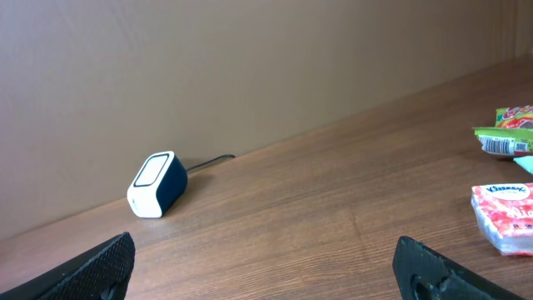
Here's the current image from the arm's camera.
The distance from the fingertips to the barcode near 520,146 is 36.1cm.
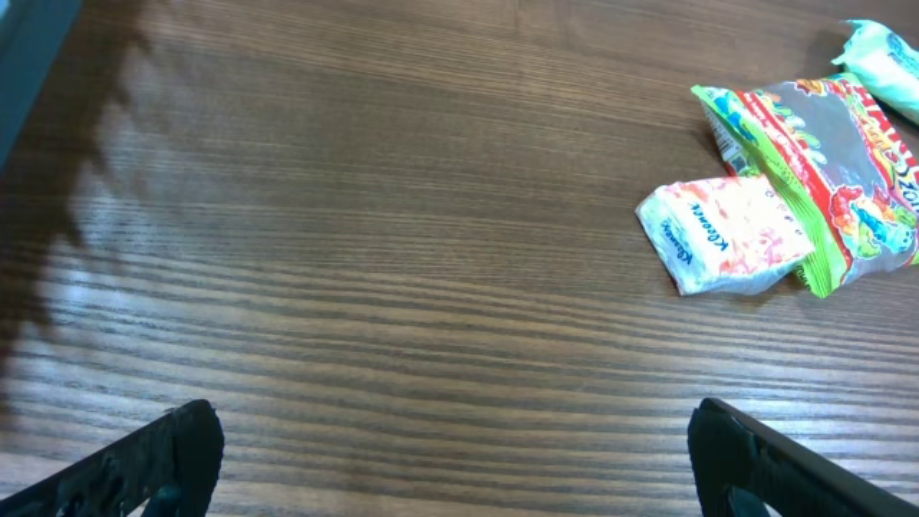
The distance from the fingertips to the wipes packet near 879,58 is 41.7cm.
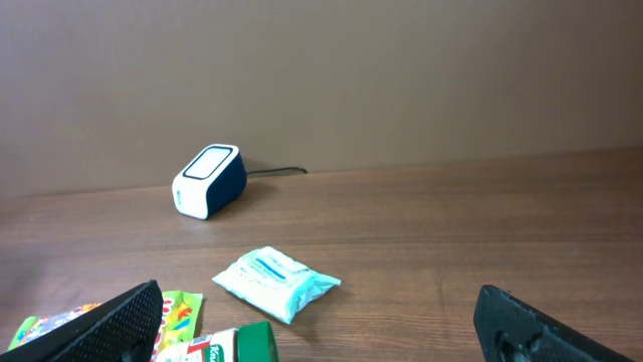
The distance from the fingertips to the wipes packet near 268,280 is 26.7cm.
